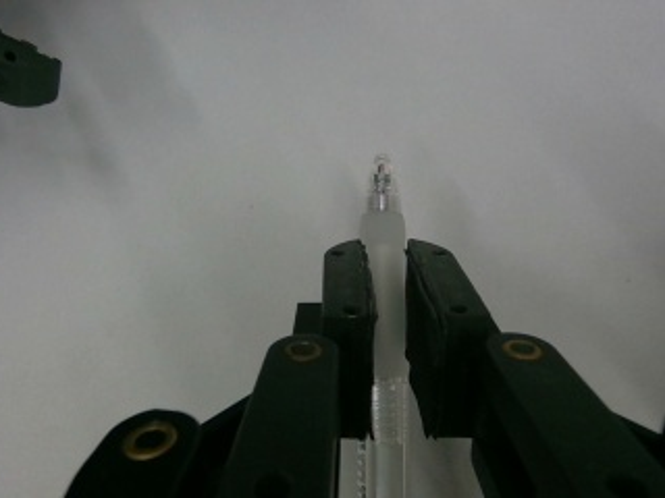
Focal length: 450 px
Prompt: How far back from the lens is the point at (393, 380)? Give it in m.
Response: 0.093 m

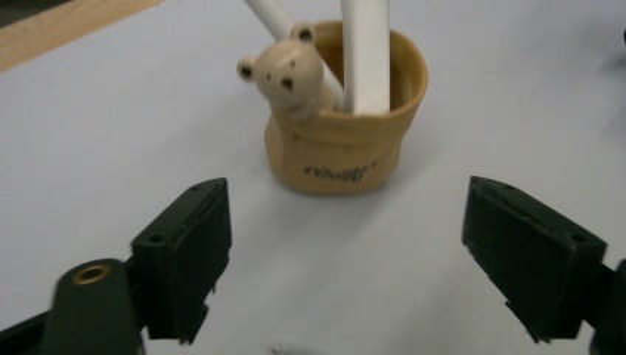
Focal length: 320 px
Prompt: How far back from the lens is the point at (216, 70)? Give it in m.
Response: 0.260 m

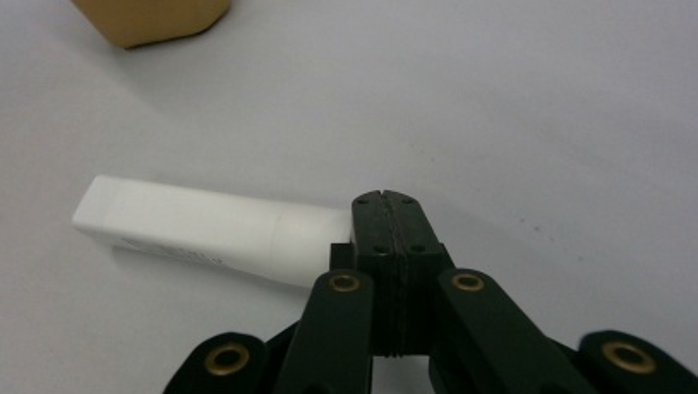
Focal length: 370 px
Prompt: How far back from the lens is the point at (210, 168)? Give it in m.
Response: 0.142 m

